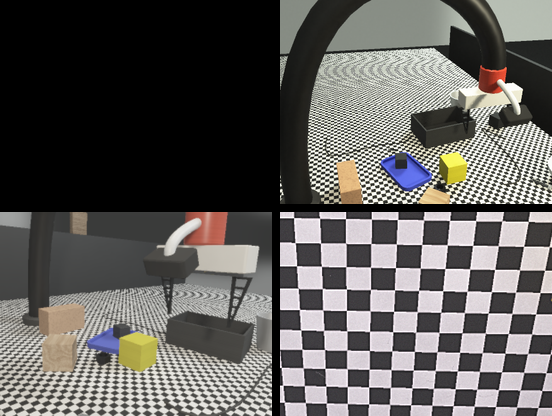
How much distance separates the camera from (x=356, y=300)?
0.684ft

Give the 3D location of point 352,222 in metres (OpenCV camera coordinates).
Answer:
(-0.027, -0.039, 0.191)

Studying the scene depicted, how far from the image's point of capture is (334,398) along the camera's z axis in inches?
9.22

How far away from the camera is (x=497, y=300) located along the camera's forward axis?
0.703ft

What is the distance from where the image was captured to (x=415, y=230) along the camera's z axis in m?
0.20

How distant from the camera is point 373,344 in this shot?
220 millimetres

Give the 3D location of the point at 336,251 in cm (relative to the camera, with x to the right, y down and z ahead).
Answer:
(-3.4, -2.7, 19.7)

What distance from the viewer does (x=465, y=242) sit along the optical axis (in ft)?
0.66

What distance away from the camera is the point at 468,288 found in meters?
0.21

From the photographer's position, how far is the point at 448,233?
19.7 cm

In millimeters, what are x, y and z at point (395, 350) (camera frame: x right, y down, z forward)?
(-10, 18, 223)

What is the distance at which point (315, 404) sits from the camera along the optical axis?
0.23m
